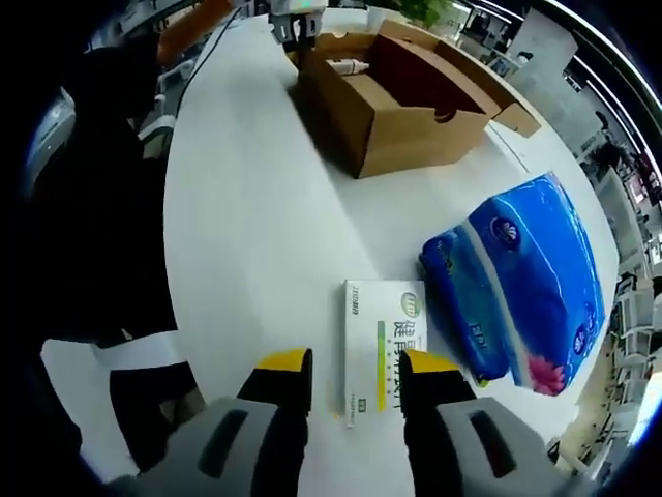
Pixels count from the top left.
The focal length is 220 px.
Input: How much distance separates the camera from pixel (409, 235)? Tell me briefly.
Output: Pixel (409, 235) has a depth from the camera of 210 mm.
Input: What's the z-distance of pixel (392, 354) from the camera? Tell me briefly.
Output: The distance from the camera to pixel (392, 354) is 158 mm.
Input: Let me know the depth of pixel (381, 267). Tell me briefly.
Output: In camera coordinates, pixel (381, 267) has a depth of 196 mm.
